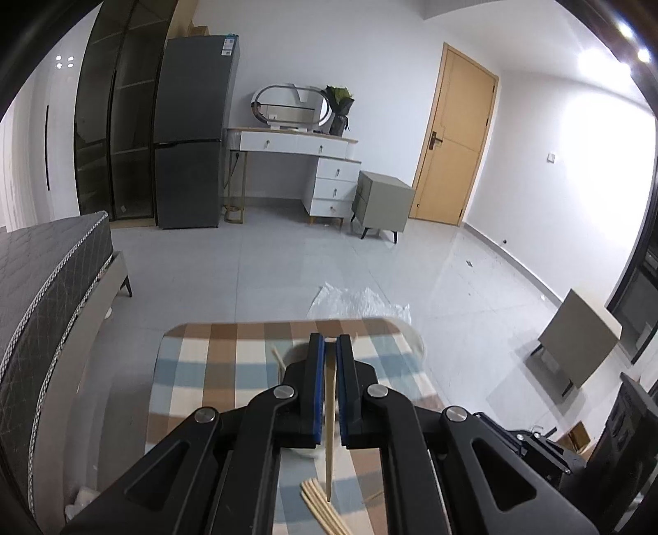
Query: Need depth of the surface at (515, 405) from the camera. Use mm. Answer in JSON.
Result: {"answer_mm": 843}
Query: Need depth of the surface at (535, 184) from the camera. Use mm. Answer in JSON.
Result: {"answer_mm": 1878}
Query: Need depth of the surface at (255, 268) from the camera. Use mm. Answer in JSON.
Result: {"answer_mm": 1406}
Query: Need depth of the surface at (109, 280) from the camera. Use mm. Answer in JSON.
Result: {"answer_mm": 759}
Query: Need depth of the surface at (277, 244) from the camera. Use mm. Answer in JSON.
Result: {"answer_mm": 1682}
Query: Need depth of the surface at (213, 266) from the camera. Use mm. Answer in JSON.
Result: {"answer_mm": 1342}
